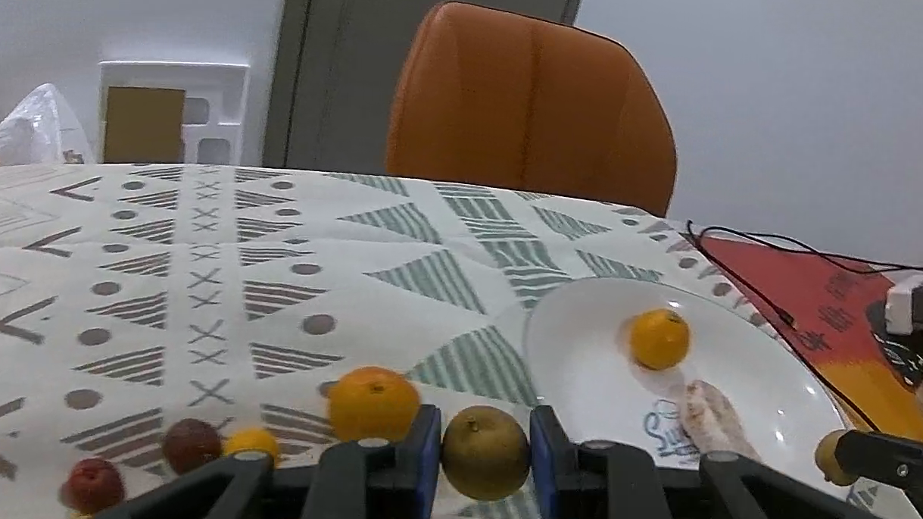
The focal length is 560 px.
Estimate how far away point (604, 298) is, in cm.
35.0
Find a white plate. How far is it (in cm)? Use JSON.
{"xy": [570, 310], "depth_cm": 32.9}
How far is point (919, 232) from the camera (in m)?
0.697
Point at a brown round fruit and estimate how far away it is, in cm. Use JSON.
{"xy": [484, 433], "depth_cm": 13.2}
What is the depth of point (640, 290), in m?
0.363
